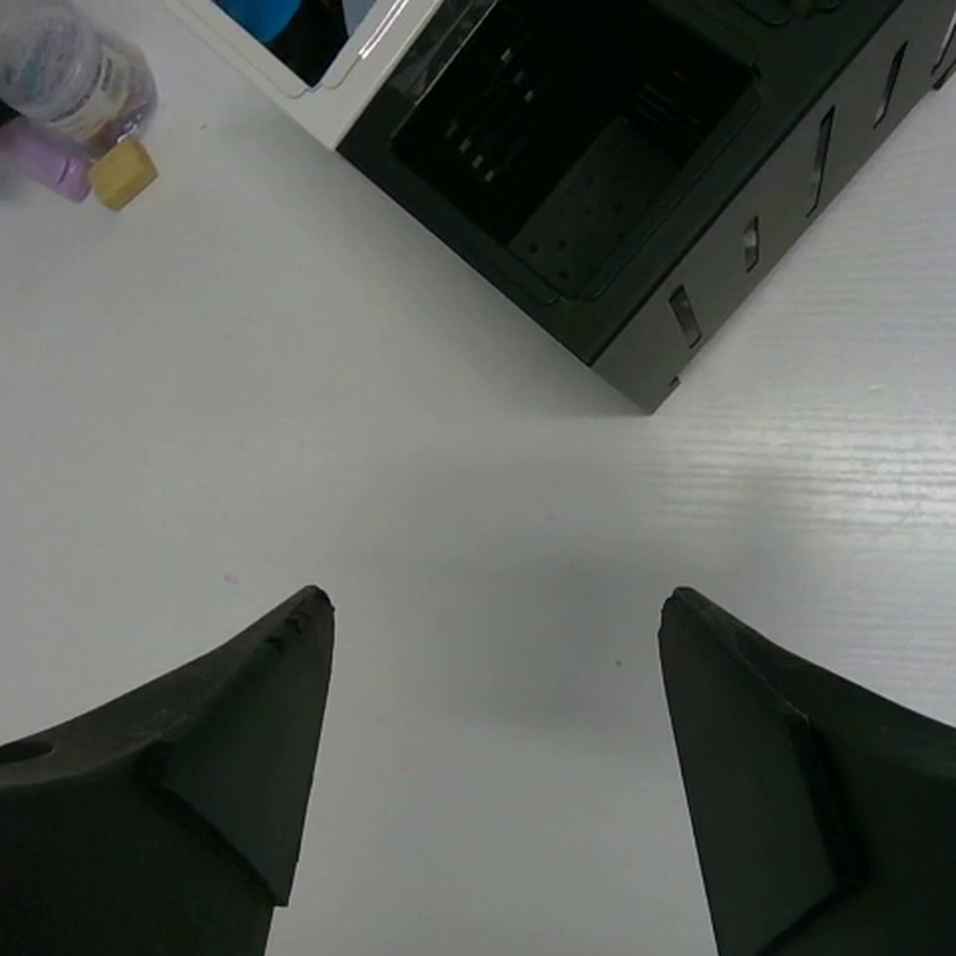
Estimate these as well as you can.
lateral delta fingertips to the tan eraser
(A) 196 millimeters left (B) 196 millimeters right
(A) 196 millimeters left
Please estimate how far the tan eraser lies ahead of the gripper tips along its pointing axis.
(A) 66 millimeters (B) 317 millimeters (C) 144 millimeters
(B) 317 millimeters
